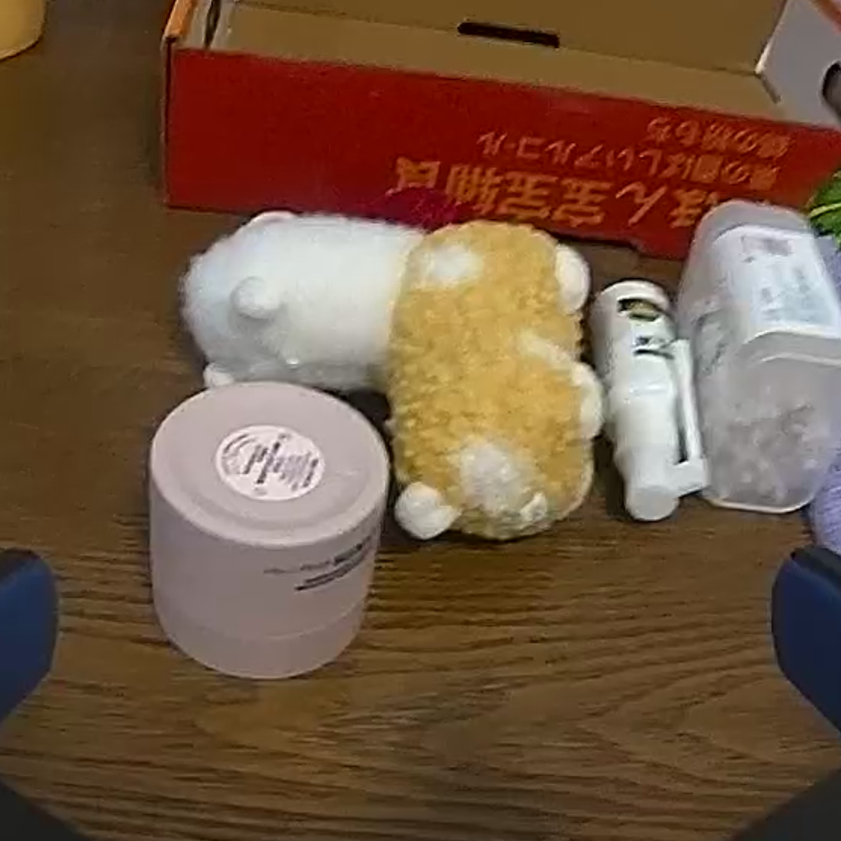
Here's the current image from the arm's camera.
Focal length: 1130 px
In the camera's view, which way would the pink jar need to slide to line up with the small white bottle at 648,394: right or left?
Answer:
right
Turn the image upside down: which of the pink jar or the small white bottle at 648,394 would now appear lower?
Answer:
the small white bottle
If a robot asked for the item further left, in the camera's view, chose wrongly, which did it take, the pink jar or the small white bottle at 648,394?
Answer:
the small white bottle
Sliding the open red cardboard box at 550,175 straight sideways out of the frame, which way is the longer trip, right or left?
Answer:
left
